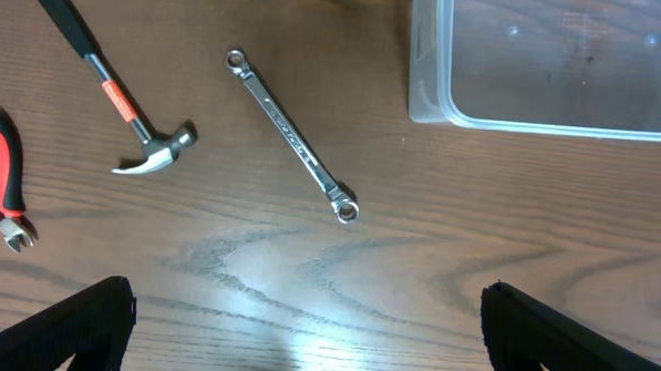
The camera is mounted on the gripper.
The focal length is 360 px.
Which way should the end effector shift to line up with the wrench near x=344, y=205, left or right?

right

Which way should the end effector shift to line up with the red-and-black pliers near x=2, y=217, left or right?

left

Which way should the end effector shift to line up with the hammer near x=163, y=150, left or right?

left

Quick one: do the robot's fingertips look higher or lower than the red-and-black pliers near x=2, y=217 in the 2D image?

lower

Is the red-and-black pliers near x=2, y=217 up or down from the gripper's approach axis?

down

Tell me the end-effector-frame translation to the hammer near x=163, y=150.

11.3 cm left; 3.5 cm down; 18.7 cm forward

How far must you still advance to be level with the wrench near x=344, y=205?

18.1 cm

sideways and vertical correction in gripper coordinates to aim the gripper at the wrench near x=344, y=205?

2.9 cm right; 8.1 cm down

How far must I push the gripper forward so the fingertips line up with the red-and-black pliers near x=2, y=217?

16.5 cm

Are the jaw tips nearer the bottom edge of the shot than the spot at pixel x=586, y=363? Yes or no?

no

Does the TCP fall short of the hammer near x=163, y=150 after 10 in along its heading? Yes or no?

no

